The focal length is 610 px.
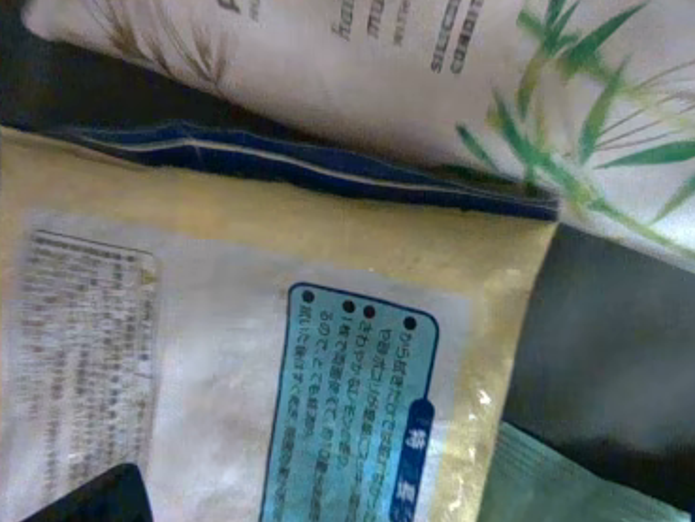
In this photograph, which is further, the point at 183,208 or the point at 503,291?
the point at 183,208

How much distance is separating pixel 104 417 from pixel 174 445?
20 mm

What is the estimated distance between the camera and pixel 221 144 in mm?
147

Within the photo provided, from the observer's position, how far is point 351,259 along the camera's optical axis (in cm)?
13.1

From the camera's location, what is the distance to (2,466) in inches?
6.50

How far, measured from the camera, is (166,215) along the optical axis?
5.80 inches

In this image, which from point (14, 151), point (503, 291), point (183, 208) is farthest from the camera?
point (14, 151)

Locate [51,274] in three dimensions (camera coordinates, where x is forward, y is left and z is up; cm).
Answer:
(15.9, 7.1, -0.3)

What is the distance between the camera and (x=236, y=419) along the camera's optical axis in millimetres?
142

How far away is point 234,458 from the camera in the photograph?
14.2 centimetres

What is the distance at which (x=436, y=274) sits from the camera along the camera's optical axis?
0.125m

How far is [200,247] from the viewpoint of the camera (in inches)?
5.66

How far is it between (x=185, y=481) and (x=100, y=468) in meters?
0.025

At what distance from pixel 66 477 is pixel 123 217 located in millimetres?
66

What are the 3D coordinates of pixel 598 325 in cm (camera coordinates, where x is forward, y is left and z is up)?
(14.9, -6.4, -1.6)

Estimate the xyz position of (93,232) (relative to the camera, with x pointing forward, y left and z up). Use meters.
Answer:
(0.154, 0.060, 0.007)

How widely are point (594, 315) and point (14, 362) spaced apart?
147 mm

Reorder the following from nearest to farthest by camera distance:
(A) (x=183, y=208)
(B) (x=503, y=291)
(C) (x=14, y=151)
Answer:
(B) (x=503, y=291) < (A) (x=183, y=208) < (C) (x=14, y=151)

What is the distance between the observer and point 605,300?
0.148 m

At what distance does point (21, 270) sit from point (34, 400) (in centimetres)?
3.3

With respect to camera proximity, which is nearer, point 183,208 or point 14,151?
point 183,208
